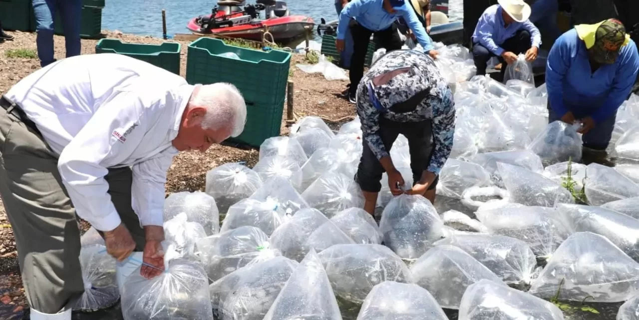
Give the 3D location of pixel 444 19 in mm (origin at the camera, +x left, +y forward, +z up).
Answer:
(-2134, 9742, 2389)

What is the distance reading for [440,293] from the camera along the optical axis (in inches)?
90.0

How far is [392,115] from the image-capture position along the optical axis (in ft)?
8.82

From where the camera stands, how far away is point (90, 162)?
161cm

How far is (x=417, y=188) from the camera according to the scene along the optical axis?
9.07 feet

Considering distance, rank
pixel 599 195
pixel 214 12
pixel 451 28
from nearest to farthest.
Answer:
pixel 599 195, pixel 451 28, pixel 214 12

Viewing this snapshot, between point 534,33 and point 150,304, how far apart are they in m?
4.91

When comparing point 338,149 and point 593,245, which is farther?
point 338,149

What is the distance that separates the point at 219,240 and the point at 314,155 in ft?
3.91

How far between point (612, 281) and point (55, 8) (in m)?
4.10

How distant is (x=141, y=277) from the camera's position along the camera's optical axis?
2.03 meters

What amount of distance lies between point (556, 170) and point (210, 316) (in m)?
2.45

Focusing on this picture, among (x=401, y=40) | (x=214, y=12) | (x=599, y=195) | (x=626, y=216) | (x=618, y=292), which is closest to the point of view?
(x=618, y=292)

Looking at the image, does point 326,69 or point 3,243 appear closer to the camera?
point 3,243

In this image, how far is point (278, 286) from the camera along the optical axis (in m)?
2.15

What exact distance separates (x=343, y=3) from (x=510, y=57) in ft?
6.80

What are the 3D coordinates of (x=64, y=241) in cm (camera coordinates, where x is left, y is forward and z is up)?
(80, 179, -26)

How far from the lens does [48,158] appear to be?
178 centimetres

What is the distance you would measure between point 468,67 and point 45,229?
5.34 metres

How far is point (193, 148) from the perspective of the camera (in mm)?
1858

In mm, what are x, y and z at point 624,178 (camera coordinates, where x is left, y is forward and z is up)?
(-1727, 3234, -106)

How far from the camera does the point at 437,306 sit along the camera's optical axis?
6.59 feet

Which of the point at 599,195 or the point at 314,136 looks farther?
the point at 314,136
